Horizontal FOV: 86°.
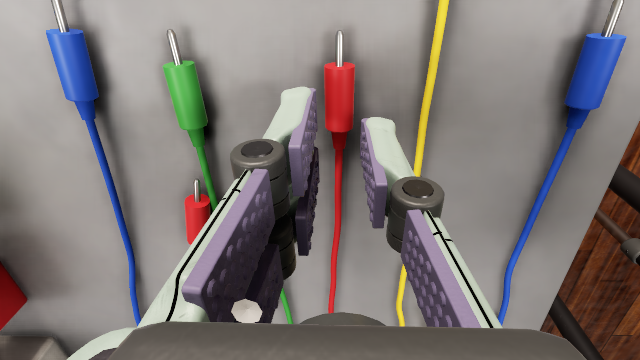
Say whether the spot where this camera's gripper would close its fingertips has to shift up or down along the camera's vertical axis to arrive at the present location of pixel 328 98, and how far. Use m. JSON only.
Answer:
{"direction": "up", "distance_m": 0.027}

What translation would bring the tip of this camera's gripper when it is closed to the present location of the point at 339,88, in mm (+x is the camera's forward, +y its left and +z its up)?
(11, -1, 30)

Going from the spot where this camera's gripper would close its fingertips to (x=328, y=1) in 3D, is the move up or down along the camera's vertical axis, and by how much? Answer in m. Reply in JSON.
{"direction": "up", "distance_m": 0.063}

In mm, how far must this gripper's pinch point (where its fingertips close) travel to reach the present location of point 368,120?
20

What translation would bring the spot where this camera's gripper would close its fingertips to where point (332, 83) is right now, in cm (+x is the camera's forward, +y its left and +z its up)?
(1.1, 0.2, 3.2)

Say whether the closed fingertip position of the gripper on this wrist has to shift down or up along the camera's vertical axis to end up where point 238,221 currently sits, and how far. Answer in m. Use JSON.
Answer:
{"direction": "down", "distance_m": 0.017}

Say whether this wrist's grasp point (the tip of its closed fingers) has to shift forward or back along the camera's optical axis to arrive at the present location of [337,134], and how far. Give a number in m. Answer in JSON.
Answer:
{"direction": "forward", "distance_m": 0.025}

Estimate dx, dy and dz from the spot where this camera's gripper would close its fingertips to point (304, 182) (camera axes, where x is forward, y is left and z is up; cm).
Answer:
(-2.7, 1.2, -0.9)

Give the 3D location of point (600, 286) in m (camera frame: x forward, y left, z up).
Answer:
(1.360, -1.108, -0.421)

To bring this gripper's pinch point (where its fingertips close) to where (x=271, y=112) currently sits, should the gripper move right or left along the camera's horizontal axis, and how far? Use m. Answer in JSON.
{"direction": "left", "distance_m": 0.030}

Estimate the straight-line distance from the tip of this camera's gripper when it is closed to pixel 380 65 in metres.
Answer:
0.049

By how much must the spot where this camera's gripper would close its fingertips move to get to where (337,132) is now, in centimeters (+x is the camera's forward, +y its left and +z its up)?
(2.2, 0.0, 1.3)

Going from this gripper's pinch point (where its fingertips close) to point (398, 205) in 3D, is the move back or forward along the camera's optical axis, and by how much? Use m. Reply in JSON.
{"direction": "back", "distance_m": 0.037}

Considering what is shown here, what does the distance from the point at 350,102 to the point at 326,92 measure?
0.037 ft

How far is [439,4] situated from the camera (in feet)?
0.431

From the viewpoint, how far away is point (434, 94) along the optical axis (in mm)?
156

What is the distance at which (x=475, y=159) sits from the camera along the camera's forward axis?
0.565 feet

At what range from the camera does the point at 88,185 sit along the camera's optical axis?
19.0 cm

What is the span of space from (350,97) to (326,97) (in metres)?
0.010

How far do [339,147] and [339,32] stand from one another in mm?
50
